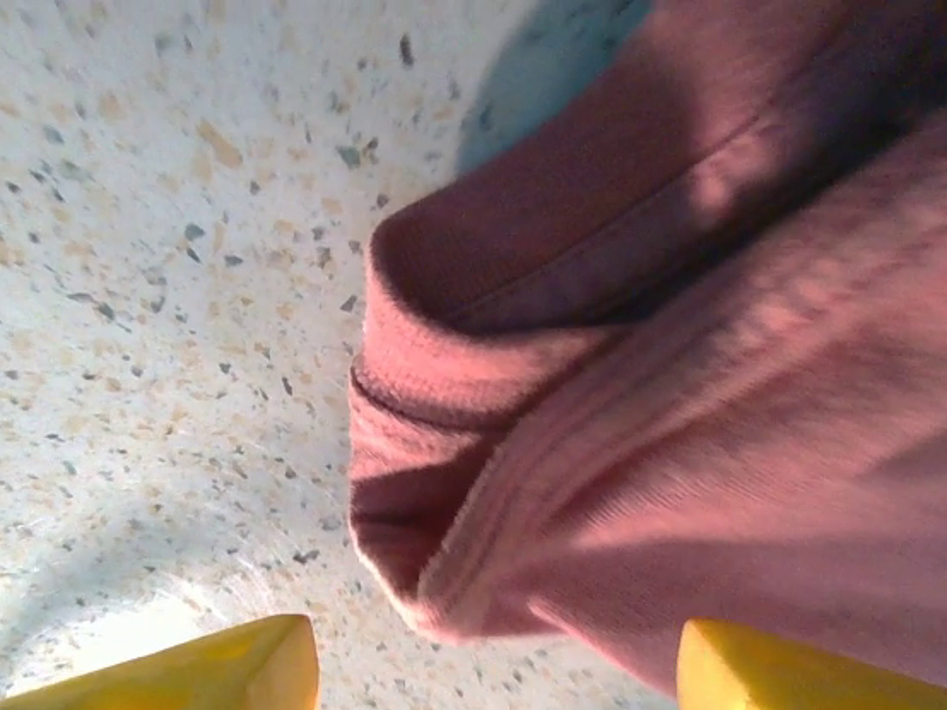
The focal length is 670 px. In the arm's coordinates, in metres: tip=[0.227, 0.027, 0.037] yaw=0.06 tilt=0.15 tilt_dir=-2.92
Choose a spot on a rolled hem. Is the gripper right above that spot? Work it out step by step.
Rolled hem: pixel (710, 430)
Where the gripper would land: (504, 605)
Offset right in the picture ≈ 0.026 m
Offset up in the picture ≈ 0.032 m
Picture right, in the arm's axes = (cos(yaw), sin(yaw)) = (cos(0.06), sin(0.06)) = (0.998, 0.060)
Picture up, in the arm's axes = (-sin(yaw), cos(yaw)) = (-0.060, 0.998)
Move = offset right × picture right + offset up × picture up = 0.026 × (0.998, 0.060) + 0.032 × (-0.060, 0.998) = (0.024, 0.033) m
New position = tip + move = (0.227, 0.027) + (0.024, 0.033) = (0.251, 0.060) m
Length of the move = √(0.024² + 0.033²) = 0.041 m
Lined up (within 0.02 m)? 0.041 ≥ 0.02, so no
